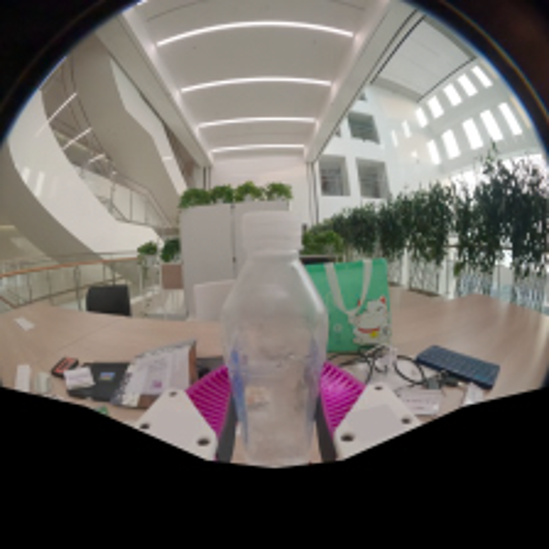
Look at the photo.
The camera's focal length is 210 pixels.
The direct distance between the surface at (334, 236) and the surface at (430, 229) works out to 1.38 m.
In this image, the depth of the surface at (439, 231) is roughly 2.04 m.
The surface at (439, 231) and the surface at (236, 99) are 4.89 m apart.
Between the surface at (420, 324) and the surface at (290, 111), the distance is 5.63 m.
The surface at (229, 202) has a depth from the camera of 2.89 m.
